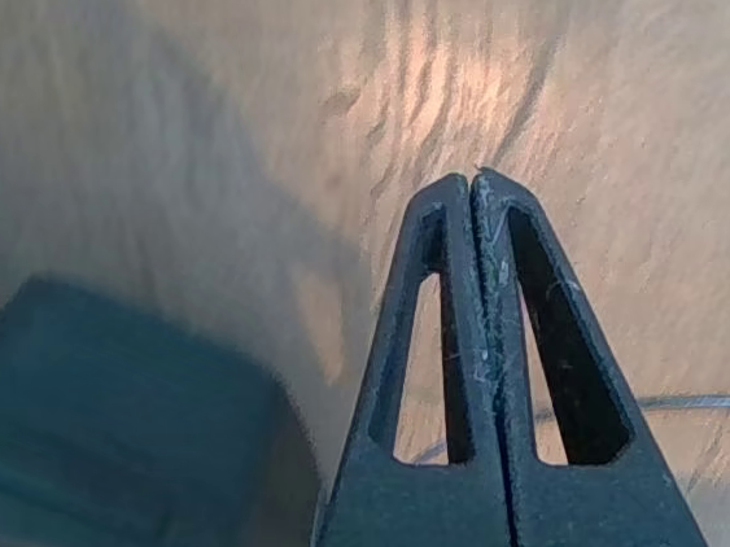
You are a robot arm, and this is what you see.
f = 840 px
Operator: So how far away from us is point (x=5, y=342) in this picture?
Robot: about 0.449 metres
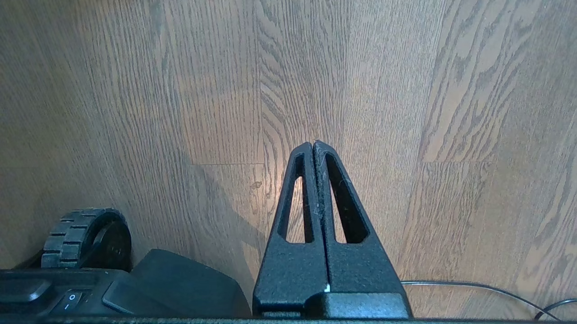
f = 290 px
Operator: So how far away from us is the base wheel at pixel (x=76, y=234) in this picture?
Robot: about 0.416 metres
